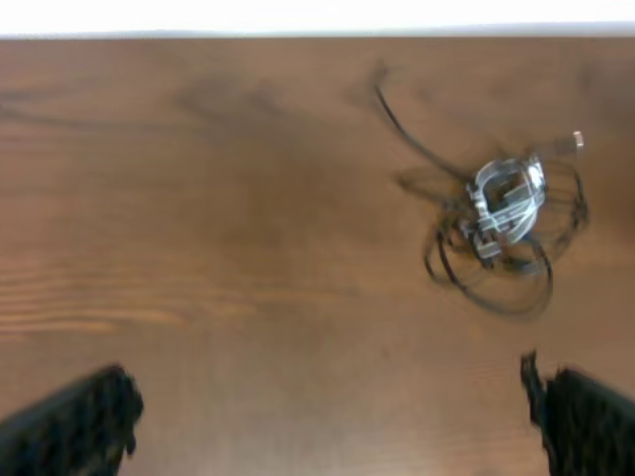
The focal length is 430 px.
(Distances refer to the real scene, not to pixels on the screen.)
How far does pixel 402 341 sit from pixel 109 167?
1.177 feet

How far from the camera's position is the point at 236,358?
0.413 m

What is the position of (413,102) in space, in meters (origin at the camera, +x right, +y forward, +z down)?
(0.121, 0.534, -0.171)

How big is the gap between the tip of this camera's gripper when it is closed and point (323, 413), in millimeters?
333

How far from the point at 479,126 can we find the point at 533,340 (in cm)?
26.7

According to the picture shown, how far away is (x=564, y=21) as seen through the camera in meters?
0.593

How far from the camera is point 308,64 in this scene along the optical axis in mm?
540

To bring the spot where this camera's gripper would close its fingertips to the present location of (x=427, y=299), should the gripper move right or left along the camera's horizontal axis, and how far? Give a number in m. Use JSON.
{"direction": "right", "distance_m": 0.112}

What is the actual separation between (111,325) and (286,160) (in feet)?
0.802

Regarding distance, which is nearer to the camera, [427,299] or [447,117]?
[427,299]

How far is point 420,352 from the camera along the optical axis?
16.84 inches

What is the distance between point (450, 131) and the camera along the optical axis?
1.718ft

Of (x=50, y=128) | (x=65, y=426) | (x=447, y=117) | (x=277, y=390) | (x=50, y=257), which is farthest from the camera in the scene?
(x=447, y=117)

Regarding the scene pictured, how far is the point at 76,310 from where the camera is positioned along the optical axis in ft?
1.367

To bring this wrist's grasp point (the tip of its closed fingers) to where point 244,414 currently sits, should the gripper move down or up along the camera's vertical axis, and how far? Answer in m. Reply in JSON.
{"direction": "down", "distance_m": 0.128}

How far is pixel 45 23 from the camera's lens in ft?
1.652

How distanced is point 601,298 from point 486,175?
7.48 inches

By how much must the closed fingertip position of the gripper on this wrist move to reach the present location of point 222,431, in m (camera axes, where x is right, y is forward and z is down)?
(-0.089, 0.295, 0.140)

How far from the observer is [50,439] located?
69mm

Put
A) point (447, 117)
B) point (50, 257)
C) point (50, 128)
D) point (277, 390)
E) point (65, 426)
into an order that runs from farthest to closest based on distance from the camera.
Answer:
point (447, 117)
point (50, 128)
point (50, 257)
point (277, 390)
point (65, 426)

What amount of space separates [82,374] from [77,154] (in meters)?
0.230

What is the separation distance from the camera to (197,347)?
413mm

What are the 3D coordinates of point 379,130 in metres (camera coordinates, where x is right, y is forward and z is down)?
(0.075, 0.515, -0.130)

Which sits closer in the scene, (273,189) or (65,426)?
(65,426)

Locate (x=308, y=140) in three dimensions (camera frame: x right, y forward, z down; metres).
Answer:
(-0.009, 0.502, -0.113)

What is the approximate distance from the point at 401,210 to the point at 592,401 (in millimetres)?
413

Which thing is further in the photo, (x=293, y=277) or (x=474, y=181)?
(x=474, y=181)
